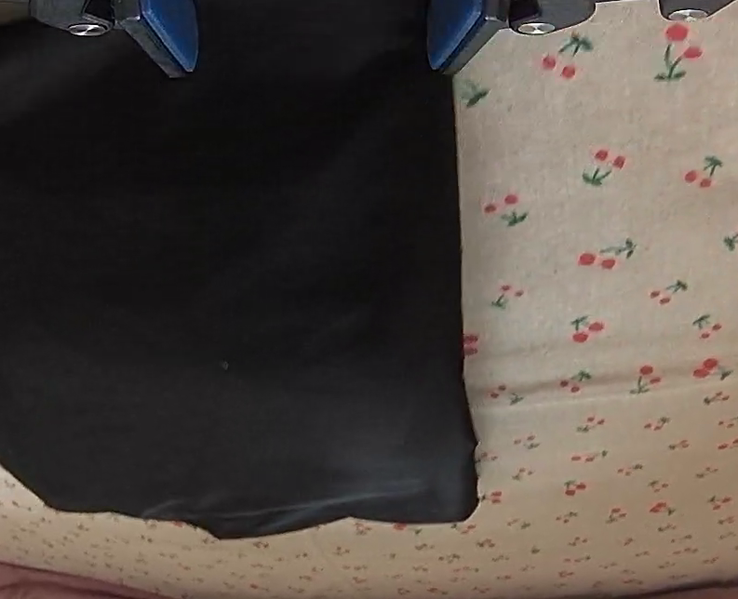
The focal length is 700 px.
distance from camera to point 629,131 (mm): 179
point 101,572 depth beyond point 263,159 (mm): 469
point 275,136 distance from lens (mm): 168
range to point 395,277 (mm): 188
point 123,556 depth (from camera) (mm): 570
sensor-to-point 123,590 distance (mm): 663
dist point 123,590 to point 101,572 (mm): 39
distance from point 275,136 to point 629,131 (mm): 97
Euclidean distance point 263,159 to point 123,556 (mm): 519
